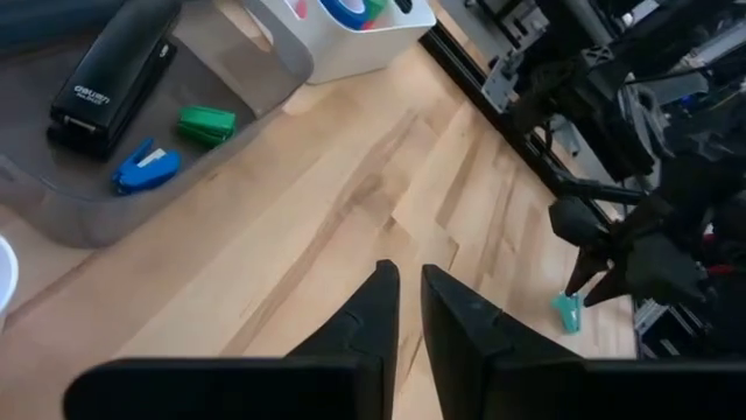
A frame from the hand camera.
<question>Scanning the photo from top to bottom, which of the black stapler or the blue remover located at (146,169) would you reach first?</question>
<answer>the black stapler</answer>
<question>Would packing the black stapler away shrink the tally of items right of the gripper in the camera's view?</question>
<answer>no</answer>
<question>Coming at the black stapler from the side opposite the gripper: is that from the left or right in the image?</question>
<answer>left</answer>
<question>If the wrist turned the camera toward the green remover located at (206,121), would it be turning left or right?</question>
<answer>left</answer>
<question>If the camera image were accidentally flipped horizontally twice, which side of the gripper would the blue remover located at (146,169) be on, right or left?</question>
<answer>left</answer>
